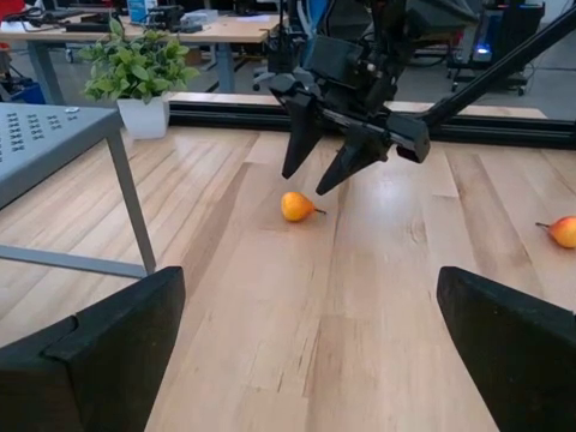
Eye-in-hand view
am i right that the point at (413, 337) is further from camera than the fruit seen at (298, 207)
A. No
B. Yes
A
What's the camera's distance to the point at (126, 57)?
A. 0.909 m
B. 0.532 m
B
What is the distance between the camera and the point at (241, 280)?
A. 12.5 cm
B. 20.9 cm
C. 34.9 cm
C
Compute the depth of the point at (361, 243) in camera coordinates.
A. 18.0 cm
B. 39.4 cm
B
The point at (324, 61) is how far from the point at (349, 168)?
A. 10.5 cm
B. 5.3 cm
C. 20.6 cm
A
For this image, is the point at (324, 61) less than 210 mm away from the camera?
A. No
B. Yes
A
